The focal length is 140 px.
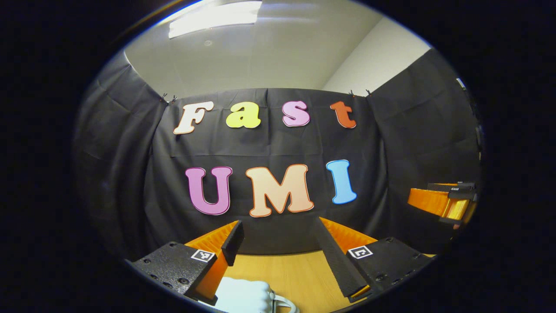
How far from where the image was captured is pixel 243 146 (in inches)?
29.37

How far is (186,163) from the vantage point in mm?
684

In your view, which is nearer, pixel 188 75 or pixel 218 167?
pixel 218 167

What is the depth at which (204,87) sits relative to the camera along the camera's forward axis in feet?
6.234

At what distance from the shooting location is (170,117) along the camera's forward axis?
0.763 metres

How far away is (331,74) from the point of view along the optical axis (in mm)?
1702

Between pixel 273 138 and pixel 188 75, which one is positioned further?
pixel 188 75

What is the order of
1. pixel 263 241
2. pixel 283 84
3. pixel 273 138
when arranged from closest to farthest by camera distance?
1. pixel 263 241
2. pixel 273 138
3. pixel 283 84

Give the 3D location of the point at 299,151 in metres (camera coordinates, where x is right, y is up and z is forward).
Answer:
(0.121, 0.052, 0.763)

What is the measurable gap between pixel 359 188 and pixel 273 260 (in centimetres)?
64.8

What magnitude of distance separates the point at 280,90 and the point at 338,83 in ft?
4.568

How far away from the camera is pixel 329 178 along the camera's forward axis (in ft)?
2.370

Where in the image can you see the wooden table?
[304,274]

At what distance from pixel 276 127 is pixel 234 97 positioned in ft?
1.383

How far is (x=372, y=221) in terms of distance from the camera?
60.2 cm

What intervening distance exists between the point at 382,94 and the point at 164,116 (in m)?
1.755

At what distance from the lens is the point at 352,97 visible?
890 millimetres

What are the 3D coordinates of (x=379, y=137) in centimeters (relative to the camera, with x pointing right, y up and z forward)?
(68.3, 16.9, 74.2)

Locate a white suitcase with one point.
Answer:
[243,296]
